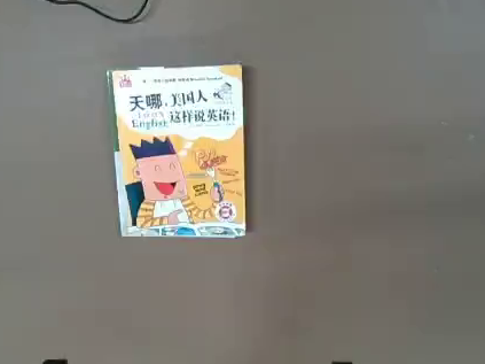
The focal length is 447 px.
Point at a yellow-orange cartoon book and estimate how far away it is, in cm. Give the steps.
Location: (180, 150)
Opposite edges: (175, 69), (180, 235)
Size in pixels = √((180 - 175)² + (235 - 69)²) = 166 px
True size ≈ 23.3 cm
Distance from the camera = focal length × true size / size in pixels = 447 × 23.3 / 166 = 62.7 cm
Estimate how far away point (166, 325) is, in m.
0.731
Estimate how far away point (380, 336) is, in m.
0.707
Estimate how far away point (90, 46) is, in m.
0.614
